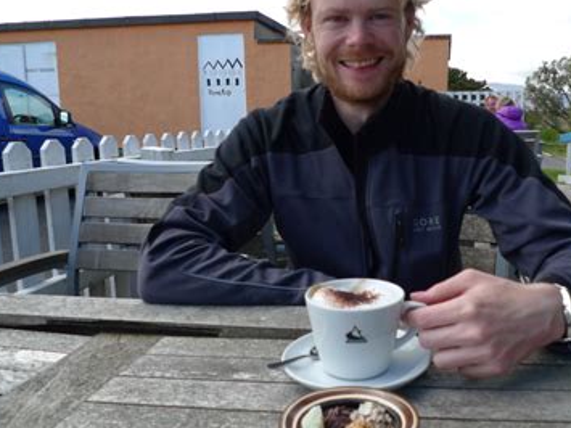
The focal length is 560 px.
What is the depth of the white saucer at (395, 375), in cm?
77.7
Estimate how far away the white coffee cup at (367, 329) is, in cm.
74.1
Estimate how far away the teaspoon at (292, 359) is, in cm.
80.9
